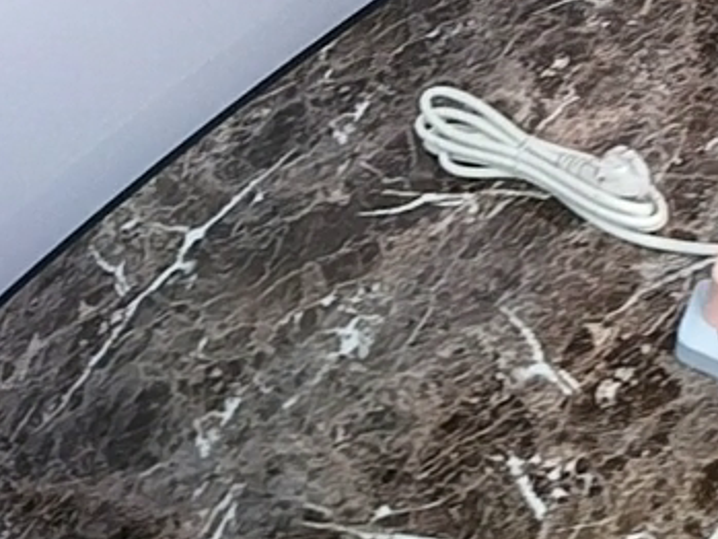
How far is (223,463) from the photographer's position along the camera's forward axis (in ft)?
1.398

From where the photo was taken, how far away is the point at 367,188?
1.647ft

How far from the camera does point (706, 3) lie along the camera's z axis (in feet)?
1.646

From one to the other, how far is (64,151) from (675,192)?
0.464m

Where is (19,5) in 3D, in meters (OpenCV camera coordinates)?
(-0.237, -0.199, 0.448)

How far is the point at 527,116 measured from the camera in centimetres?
49.4

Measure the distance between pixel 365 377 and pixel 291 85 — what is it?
0.275m

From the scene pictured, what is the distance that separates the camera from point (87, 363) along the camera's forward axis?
0.497m

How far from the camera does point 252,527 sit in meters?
0.398

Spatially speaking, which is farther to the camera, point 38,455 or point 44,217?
point 44,217

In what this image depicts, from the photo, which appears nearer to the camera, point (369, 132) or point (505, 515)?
point (505, 515)

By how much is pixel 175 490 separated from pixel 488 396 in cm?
20.5

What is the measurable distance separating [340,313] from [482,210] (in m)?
0.116

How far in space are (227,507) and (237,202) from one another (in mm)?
232

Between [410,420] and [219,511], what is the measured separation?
130mm

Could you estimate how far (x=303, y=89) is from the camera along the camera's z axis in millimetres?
574

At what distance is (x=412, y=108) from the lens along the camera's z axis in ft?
1.736

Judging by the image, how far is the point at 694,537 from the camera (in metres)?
0.327

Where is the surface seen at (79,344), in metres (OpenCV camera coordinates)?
(-0.214, 0.056, 0.510)

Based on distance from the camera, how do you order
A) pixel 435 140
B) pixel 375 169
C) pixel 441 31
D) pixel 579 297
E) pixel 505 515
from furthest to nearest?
1. pixel 441 31
2. pixel 375 169
3. pixel 435 140
4. pixel 579 297
5. pixel 505 515

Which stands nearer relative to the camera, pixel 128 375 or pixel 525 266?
pixel 525 266

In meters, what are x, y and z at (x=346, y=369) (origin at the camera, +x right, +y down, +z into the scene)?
(-0.007, 0.061, 0.435)

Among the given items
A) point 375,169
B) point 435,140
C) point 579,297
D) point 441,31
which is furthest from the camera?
point 441,31
